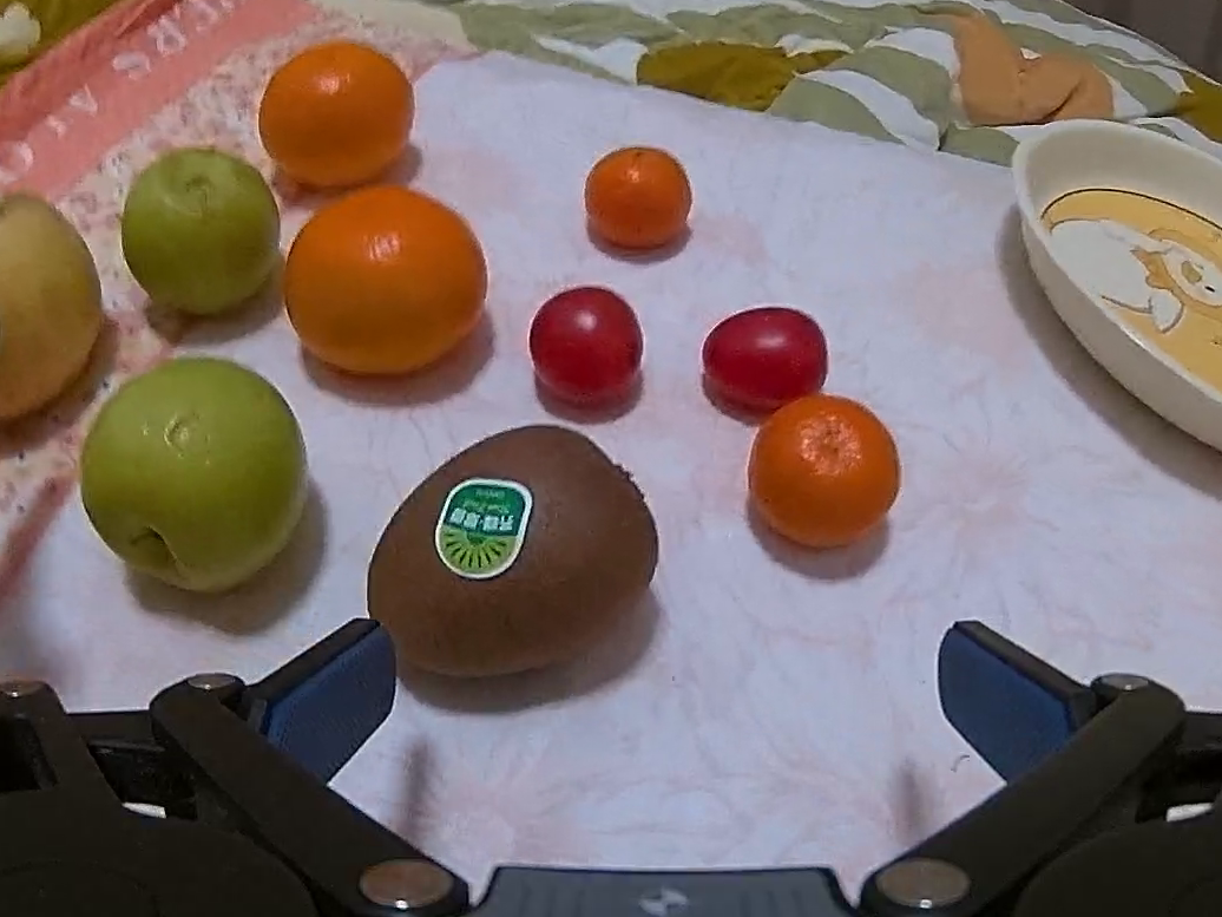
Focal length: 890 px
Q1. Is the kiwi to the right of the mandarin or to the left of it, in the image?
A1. Left

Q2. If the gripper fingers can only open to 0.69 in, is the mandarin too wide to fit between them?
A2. Yes

